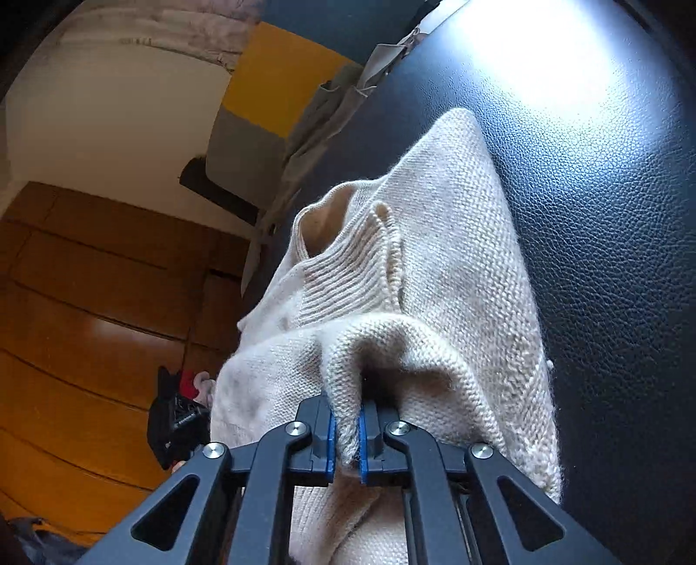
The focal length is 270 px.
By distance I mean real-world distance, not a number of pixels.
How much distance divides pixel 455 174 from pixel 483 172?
0.048ft

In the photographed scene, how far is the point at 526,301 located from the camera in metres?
0.08

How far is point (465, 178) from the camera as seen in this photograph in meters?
0.11

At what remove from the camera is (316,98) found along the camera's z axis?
662mm

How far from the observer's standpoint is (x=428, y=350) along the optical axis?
0.283 ft

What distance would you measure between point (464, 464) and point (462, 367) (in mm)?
32

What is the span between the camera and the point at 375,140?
0.784ft

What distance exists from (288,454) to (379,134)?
0.28m

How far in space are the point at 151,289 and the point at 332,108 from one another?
121.2 centimetres

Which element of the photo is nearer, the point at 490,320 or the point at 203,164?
the point at 490,320

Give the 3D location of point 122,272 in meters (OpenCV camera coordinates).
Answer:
(-1.211, -0.161, 1.049)

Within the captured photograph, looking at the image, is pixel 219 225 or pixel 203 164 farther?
pixel 219 225

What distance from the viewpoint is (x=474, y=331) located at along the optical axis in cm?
9.3

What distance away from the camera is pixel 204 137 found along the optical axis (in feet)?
3.10

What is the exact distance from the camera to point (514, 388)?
0.249ft

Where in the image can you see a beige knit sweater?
(444,278)

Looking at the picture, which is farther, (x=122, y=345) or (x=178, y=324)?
(x=178, y=324)

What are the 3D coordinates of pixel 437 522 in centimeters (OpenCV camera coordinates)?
(2.0, 5.0, 4.3)
